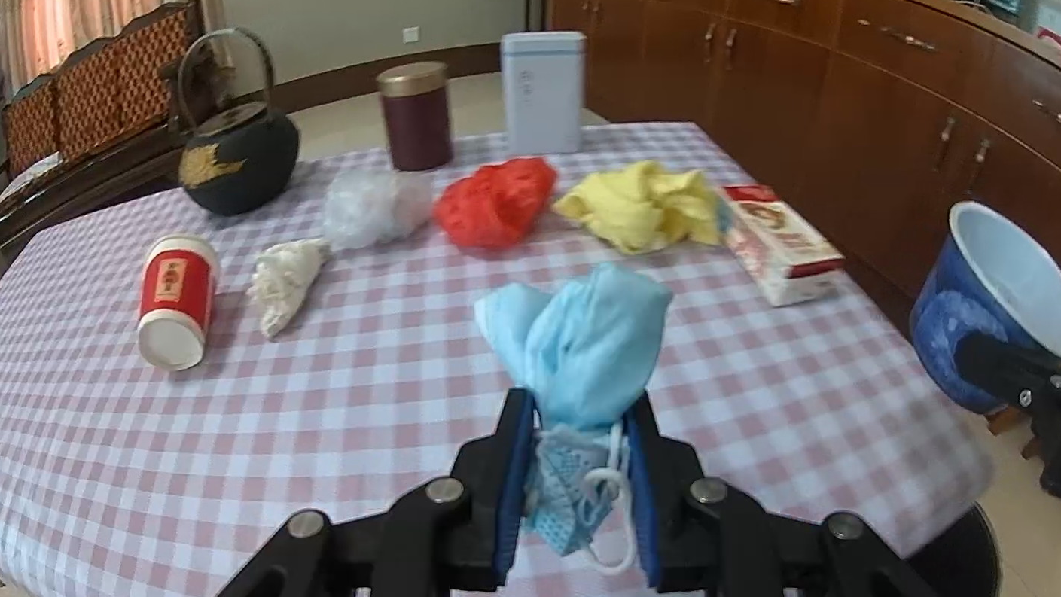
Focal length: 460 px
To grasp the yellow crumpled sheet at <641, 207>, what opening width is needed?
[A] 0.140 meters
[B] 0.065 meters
[B] 0.065 meters
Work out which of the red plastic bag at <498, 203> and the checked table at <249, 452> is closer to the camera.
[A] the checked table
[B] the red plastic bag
[A] the checked table
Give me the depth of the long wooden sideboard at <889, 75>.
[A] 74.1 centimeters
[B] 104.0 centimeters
[A] 74.1 centimeters
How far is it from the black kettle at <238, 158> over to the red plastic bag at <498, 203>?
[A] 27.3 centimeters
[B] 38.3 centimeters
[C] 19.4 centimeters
[A] 27.3 centimeters
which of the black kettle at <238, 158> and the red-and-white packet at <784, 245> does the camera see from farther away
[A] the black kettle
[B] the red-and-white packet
[A] the black kettle
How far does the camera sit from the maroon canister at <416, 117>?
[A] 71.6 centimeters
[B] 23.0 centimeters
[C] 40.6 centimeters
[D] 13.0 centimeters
[C] 40.6 centimeters
